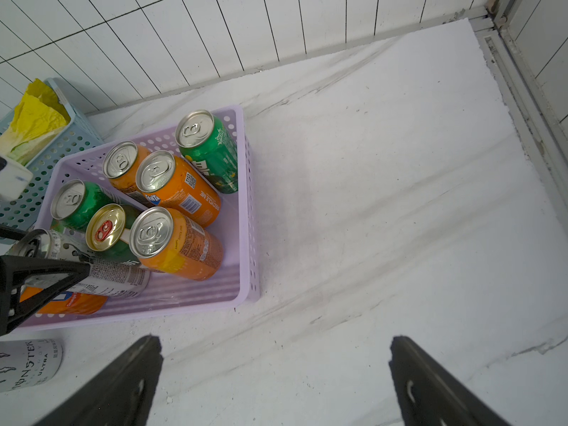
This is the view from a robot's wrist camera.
Does the TCP fall short of the lilac basket @ [201, 295] after 5 inches along its heading? Reply YES or NO.
YES
How far would the fingers have to move in a straight line to touch the slim silver-white can @ [113, 272]?
about 12.0 inches
Work out how far left or right the lilac basket @ [201, 295] is from the claw.
left by 4.2 inches
